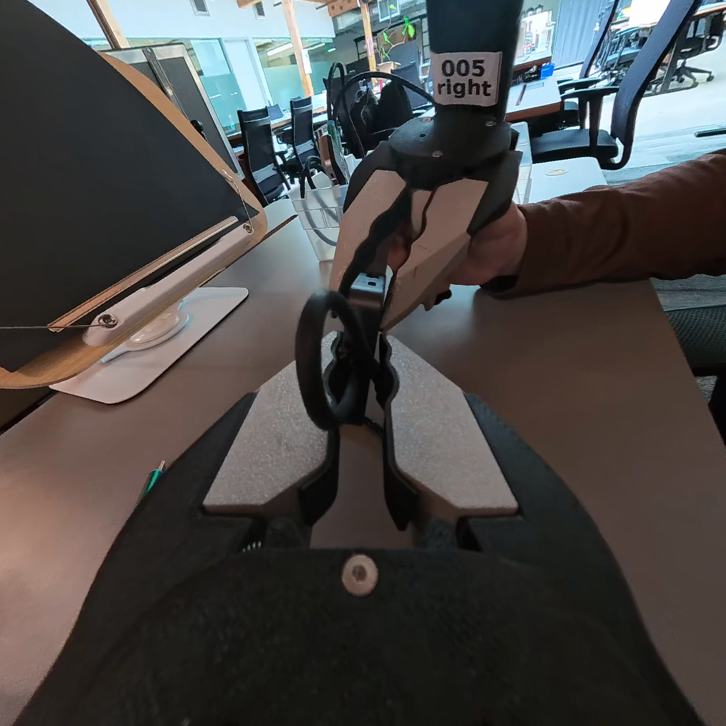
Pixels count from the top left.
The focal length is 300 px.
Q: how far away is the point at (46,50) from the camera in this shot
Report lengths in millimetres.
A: 293 mm.
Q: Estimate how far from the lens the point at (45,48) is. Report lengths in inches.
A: Around 11.5 in.
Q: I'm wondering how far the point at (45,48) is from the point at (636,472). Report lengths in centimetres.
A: Estimated: 59.5 cm.
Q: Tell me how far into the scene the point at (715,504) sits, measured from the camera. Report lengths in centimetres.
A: The camera is 14.9 cm from the point at (715,504).
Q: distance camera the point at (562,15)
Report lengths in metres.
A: Approximately 4.365 m.
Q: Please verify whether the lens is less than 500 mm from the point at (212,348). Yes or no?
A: yes
